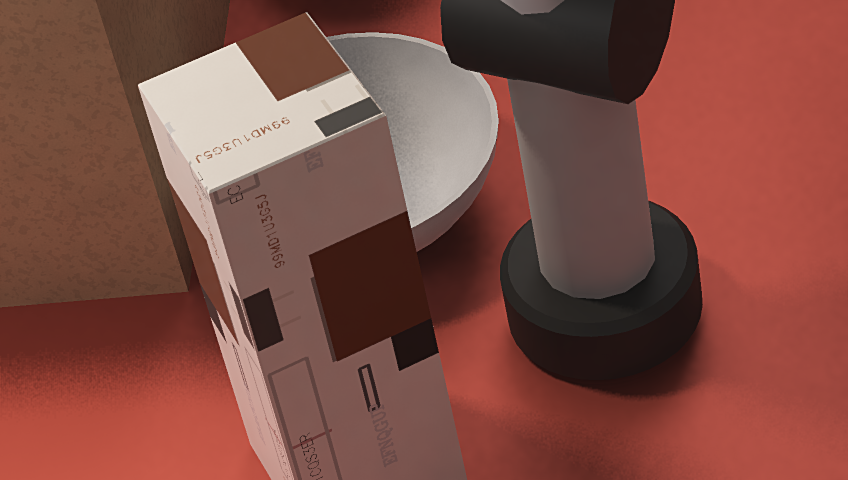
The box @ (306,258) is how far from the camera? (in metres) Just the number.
0.896
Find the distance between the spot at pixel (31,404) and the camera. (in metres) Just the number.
1.084
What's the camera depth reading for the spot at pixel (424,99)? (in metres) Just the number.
1.154
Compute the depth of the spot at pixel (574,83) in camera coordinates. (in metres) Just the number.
0.930
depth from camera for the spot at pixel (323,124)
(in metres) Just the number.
0.872
